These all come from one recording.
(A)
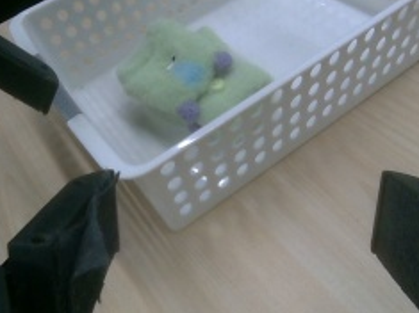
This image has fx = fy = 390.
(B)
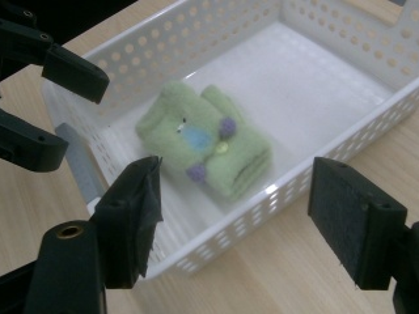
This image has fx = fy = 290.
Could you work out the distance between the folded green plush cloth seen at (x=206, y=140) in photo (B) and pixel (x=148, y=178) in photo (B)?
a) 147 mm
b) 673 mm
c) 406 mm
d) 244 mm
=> a) 147 mm
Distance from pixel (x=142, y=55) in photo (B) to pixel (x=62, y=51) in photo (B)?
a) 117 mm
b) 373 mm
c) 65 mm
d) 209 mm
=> a) 117 mm
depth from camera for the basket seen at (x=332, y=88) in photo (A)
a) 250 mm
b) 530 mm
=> a) 250 mm
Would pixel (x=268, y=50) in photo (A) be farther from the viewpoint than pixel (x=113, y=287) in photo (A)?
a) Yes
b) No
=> a) Yes
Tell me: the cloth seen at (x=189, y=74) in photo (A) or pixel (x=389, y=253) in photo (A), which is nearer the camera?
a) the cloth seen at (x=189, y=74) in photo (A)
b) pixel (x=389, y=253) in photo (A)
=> b) pixel (x=389, y=253) in photo (A)
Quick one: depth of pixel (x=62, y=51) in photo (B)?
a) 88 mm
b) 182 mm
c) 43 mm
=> b) 182 mm
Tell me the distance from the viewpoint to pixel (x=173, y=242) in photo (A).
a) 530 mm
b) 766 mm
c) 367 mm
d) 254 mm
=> d) 254 mm
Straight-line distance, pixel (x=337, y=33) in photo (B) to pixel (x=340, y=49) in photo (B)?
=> 17 mm.
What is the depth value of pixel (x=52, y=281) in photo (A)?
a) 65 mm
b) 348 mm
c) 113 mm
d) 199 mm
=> a) 65 mm
